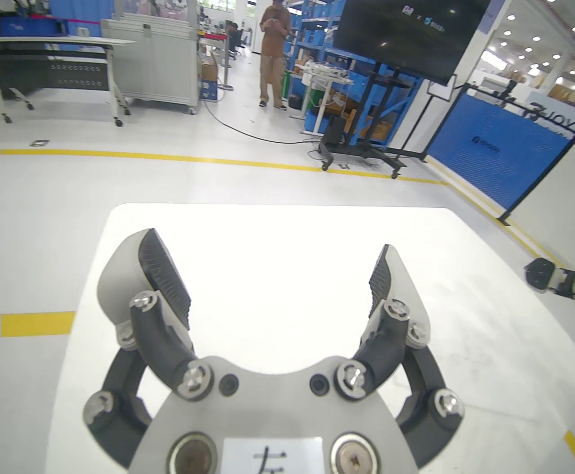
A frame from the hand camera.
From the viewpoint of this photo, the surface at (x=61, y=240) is 1.10 m away.
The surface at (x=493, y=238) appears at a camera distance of 2.18 m.
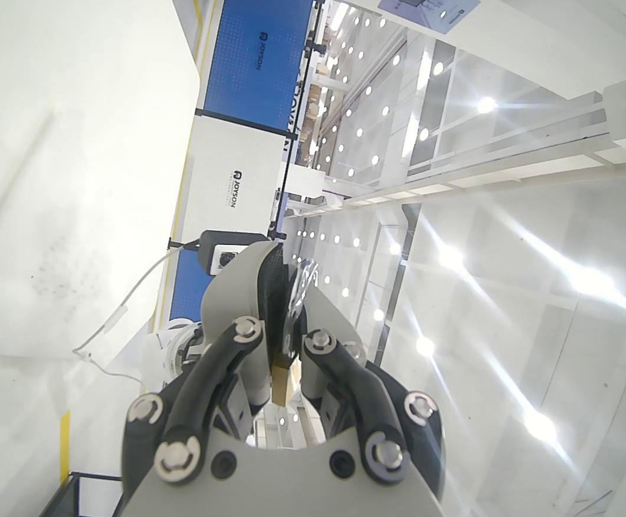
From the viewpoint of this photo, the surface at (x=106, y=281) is 0.37 m away.
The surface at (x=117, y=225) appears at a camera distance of 0.38 m.
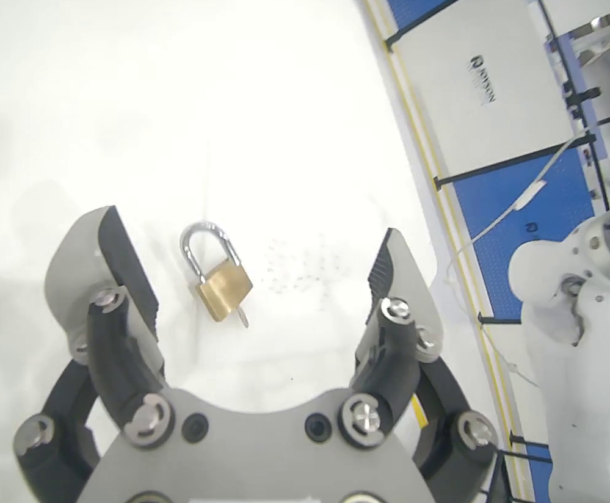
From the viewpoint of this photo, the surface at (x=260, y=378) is 0.26 m away.
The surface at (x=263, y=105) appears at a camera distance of 0.30 m.
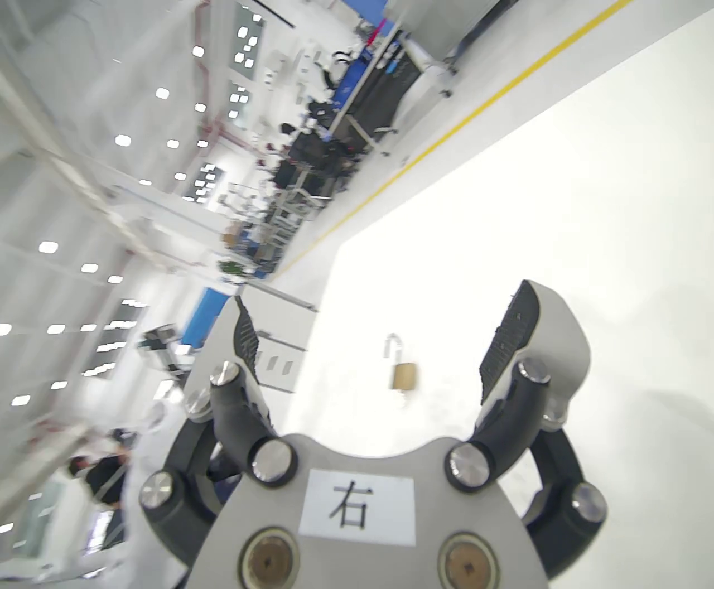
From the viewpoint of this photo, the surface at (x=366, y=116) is 3.13 m away.
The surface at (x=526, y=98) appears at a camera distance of 1.50 m.
